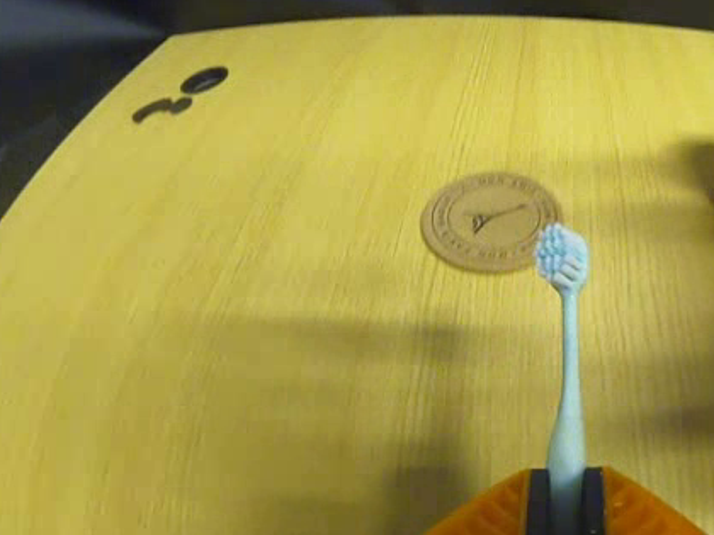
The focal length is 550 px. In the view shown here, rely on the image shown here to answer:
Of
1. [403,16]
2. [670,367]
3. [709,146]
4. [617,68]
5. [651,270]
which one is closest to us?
[670,367]

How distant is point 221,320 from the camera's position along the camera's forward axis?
0.32 m

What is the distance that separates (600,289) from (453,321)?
0.282 ft

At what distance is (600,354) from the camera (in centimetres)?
25.2

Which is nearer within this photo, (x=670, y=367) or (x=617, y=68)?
(x=670, y=367)

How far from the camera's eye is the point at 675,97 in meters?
0.39

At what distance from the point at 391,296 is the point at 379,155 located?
5.81 inches

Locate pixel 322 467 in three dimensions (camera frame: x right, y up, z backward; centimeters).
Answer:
(-2.3, -10.6, -24.7)

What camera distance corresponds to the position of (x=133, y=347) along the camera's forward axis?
0.32m

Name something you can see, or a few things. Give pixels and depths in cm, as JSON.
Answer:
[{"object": "desk", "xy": [164, 382], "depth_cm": 29.9}, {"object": "round coaster", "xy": [493, 225], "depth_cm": 33.0}]

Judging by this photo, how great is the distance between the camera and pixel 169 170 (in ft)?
1.45

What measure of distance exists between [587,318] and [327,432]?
0.15 m

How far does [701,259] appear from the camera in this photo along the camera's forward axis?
10.87 inches

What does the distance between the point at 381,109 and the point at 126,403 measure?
0.32 meters

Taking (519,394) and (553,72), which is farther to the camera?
(553,72)

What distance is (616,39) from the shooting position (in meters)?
0.48

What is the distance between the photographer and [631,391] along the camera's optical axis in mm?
234

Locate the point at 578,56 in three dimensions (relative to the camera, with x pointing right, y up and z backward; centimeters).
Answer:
(20.2, 23.7, -46.2)
